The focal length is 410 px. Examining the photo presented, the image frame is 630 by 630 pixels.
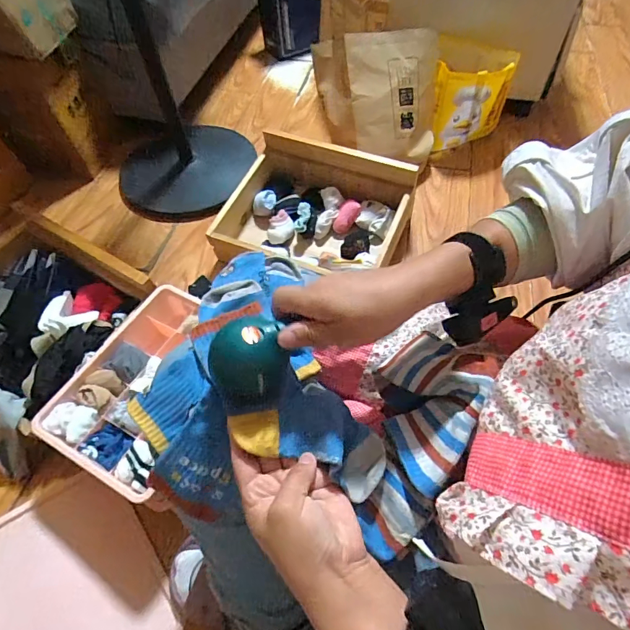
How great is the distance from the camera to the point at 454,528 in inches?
9.40

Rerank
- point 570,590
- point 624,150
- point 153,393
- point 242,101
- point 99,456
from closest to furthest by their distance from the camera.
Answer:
1. point 570,590
2. point 624,150
3. point 153,393
4. point 99,456
5. point 242,101

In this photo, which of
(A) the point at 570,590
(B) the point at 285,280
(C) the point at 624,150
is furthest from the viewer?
(B) the point at 285,280

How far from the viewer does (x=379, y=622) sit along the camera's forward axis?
27.9 centimetres

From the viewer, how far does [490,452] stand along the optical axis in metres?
0.264

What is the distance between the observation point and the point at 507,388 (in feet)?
0.912

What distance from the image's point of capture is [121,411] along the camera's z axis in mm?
662

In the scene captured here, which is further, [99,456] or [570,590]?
[99,456]

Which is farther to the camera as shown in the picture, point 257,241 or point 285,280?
point 257,241

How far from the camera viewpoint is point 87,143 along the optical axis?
1.131m

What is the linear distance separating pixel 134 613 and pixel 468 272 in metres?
0.688

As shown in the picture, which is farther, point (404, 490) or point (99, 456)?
point (99, 456)

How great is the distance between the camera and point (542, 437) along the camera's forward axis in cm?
23.8

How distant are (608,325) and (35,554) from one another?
0.800 meters

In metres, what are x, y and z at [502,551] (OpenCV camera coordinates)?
(0.097, 0.121, 0.215)

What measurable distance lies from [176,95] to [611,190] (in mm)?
1713

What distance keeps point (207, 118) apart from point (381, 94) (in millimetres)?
660

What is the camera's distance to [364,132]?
101.3 cm

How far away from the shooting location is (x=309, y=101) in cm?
133.7

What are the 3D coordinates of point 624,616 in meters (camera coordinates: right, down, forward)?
(0.134, 0.130, 0.180)

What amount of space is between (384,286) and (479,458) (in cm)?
14.3

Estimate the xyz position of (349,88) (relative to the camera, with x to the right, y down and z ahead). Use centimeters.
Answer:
(8.5, -55.7, 98.3)

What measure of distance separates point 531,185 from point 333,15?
1133 millimetres
